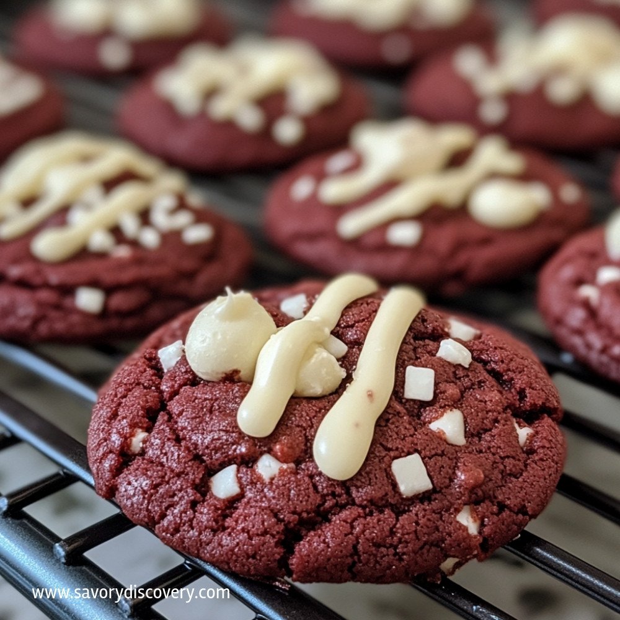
How wide does the white chocolate chunk at x=228, y=336 measure? Measure in centimeters. Return JSON.
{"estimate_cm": 1.5}

What's the range from the camera to the white chocolate chunk at x=228, y=336? Measure in centimeters. Return JSON.
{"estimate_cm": 19.9}

How long is the round cookie shape at x=278, y=477 at its longest point? Measure in centimeters. Return JSON.
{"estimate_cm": 7.4}

Need depth of the white chocolate chip at x=411, y=475 from the camera. Measure in centimeters. Return JSON.
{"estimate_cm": 19.5}

how far the white chocolate chunk at x=228, y=336 from the round cookie shape at x=278, y=477
Measure in centimeters. Return JSON.
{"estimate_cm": 2.3}

